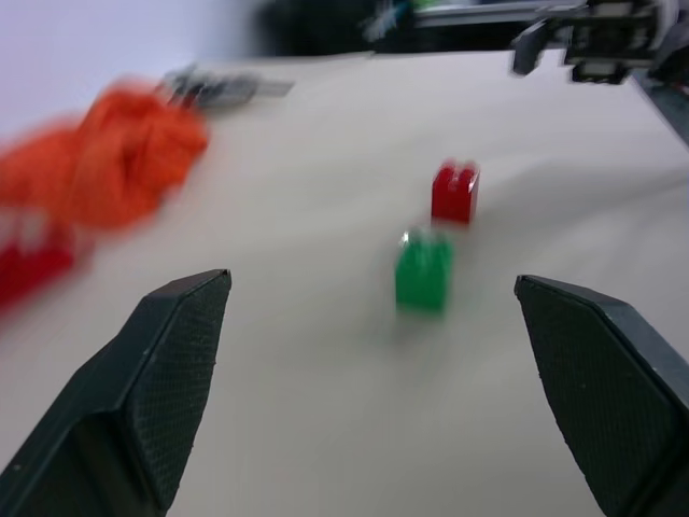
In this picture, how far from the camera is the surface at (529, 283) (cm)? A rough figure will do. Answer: ~10 cm
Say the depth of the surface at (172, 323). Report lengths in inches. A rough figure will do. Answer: ~3 in
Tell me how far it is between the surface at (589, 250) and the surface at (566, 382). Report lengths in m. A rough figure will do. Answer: ~0.26 m
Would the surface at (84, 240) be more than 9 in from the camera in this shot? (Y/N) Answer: Y
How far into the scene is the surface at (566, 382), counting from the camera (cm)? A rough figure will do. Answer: ~8 cm
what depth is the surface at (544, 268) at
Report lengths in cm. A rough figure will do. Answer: ~29 cm
